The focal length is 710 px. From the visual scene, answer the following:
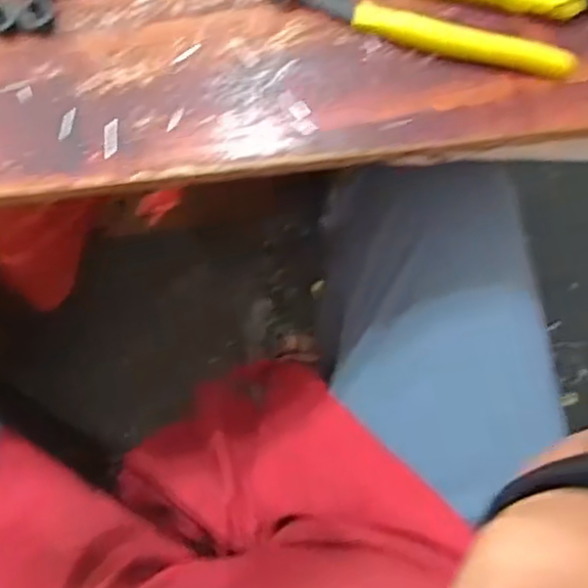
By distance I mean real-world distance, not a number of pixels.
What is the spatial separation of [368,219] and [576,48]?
19.8 cm

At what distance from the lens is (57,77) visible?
366 millimetres

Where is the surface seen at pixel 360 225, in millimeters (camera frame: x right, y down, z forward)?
(51, -54, 553)

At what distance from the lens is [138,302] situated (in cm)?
106.9

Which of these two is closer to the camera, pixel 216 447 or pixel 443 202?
pixel 443 202

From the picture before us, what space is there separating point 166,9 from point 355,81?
113mm

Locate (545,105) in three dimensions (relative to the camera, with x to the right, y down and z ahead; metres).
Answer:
(0.136, -0.103, 0.387)

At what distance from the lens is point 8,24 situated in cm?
36.4

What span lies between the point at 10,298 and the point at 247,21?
0.731 meters

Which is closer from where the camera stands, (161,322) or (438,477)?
(438,477)

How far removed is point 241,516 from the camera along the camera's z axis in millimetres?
547

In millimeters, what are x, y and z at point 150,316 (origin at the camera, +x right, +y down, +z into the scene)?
(-220, 34, 1076)

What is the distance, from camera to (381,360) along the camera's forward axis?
486mm

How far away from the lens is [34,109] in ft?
1.184

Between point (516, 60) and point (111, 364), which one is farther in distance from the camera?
point (111, 364)

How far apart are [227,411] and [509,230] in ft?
0.887

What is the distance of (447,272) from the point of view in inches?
20.85

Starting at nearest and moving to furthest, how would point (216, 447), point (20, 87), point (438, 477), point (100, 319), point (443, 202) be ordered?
point (20, 87), point (438, 477), point (443, 202), point (216, 447), point (100, 319)

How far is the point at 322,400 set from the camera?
0.521 metres

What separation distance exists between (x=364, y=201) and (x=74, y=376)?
646 millimetres

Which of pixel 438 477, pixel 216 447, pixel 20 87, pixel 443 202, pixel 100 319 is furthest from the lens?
pixel 100 319

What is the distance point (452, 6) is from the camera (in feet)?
1.272

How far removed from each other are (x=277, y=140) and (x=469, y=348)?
0.643 ft
